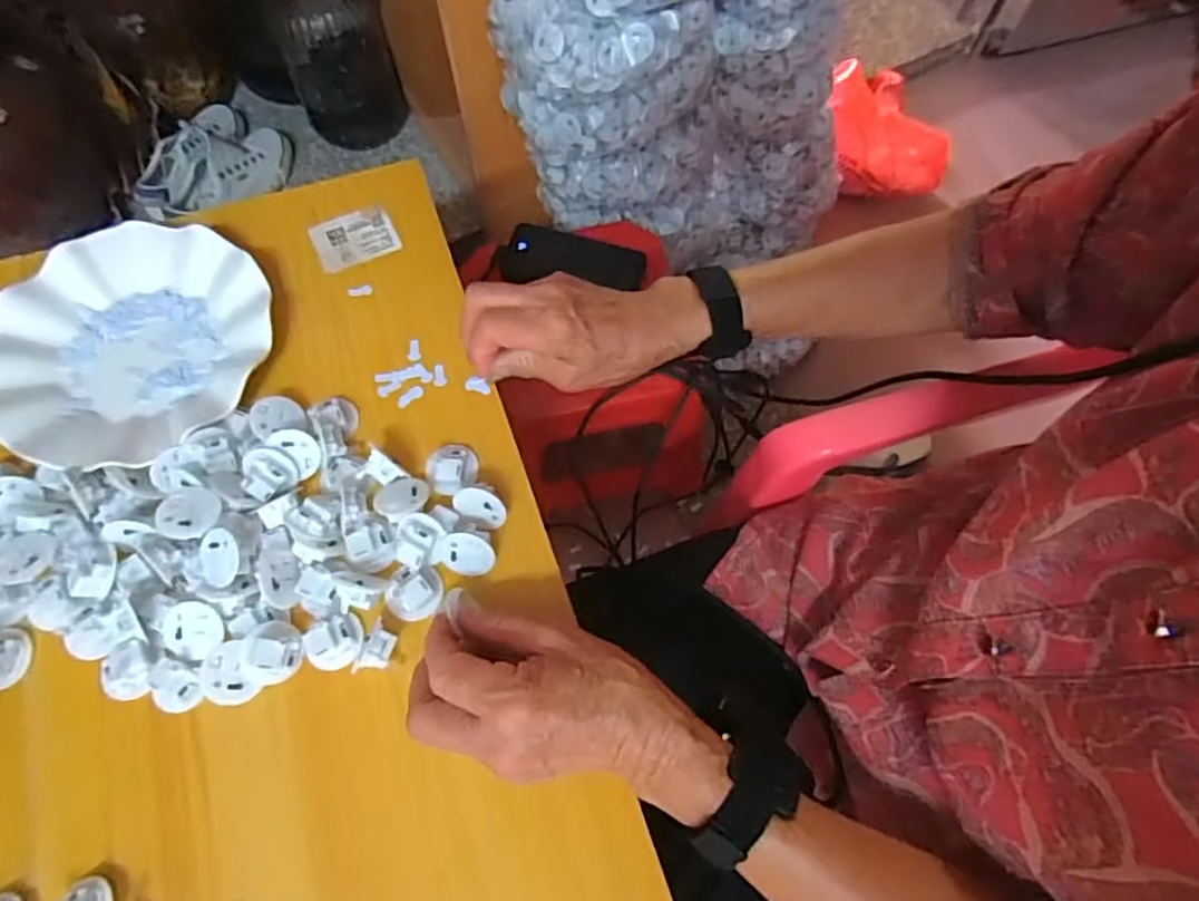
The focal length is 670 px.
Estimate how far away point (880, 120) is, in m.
1.040
